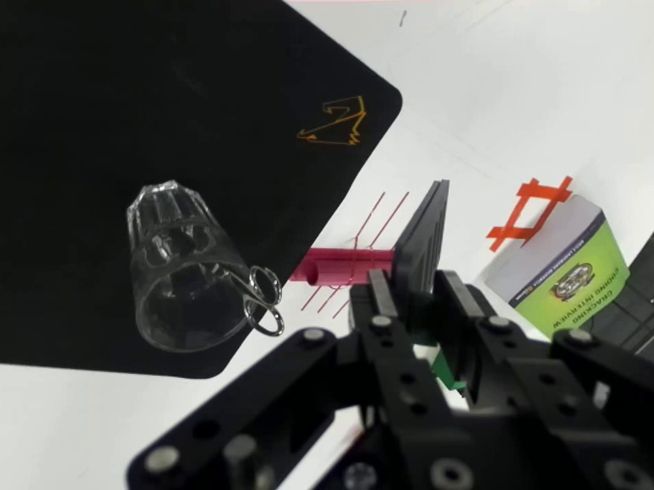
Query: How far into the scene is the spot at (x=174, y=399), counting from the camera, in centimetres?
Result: 52.4 cm
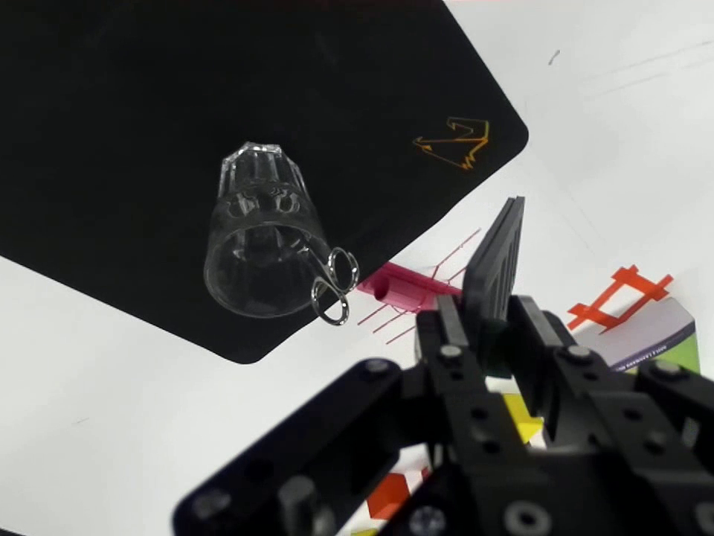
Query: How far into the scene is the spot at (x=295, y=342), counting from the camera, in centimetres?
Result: 54.6 cm
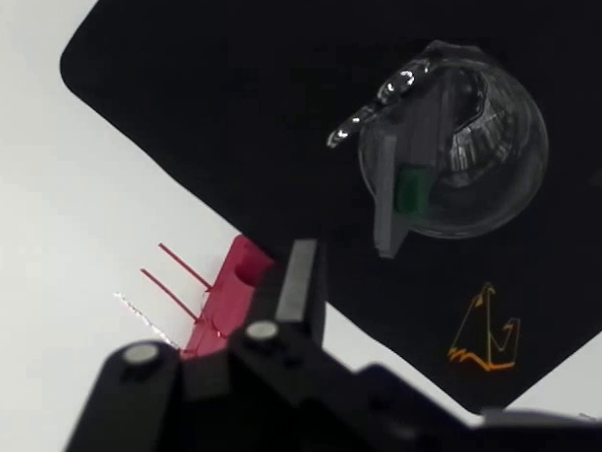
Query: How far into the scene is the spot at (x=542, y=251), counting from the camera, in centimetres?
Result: 40.4 cm
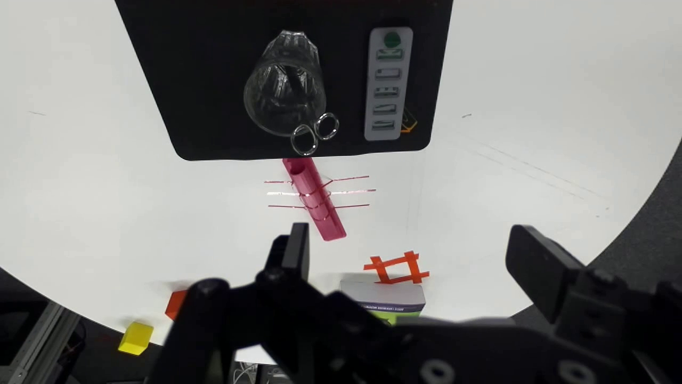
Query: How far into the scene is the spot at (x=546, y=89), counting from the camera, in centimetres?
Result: 48.2 cm
